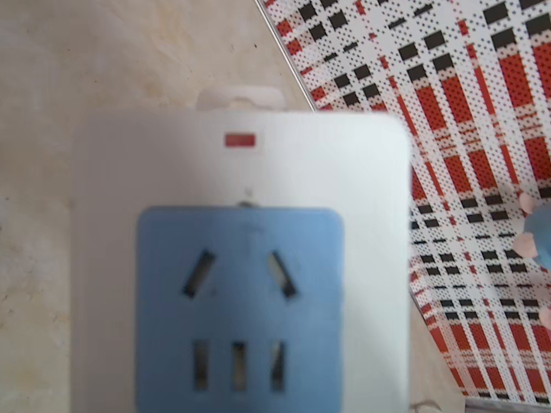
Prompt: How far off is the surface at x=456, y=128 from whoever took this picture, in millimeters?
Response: 574 mm

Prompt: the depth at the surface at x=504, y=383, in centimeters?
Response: 84.7 cm

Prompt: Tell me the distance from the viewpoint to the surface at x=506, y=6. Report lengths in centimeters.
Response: 46.0 cm

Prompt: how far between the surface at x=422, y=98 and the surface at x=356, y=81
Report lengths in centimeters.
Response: 9.6 cm

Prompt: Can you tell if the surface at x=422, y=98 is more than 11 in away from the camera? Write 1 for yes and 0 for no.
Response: 1

